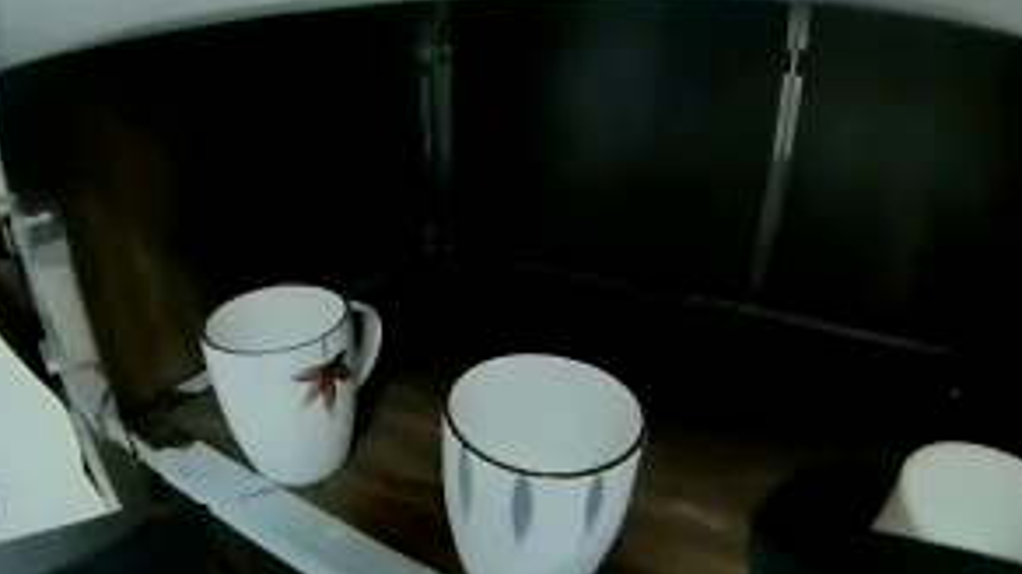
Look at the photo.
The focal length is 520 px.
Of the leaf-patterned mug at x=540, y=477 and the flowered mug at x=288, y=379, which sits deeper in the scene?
the flowered mug
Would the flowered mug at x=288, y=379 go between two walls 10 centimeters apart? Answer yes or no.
yes
